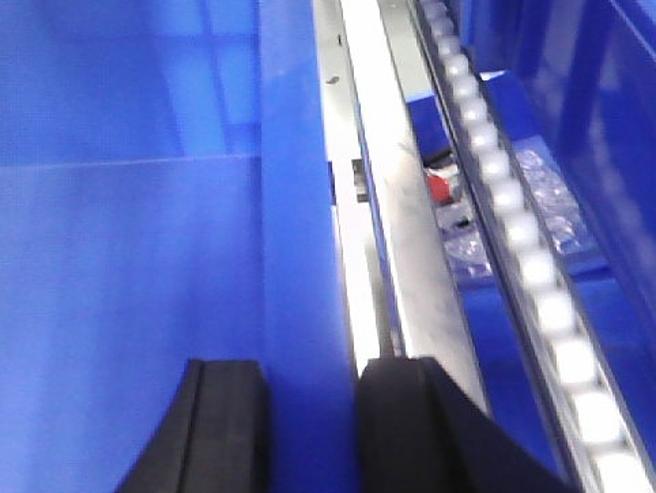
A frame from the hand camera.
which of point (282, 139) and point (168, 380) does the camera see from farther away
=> Point (168, 380), by depth.
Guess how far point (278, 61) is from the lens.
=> It's roughly 18.6 cm from the lens.
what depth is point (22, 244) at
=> Estimated at 31.1 cm.
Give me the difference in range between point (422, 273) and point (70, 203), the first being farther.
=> Something like 9.8 cm.
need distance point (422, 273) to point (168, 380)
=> 18.1 cm or so.
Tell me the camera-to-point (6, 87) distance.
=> About 30.5 cm from the camera.
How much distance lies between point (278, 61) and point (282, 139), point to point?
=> It comes to 3.2 cm.
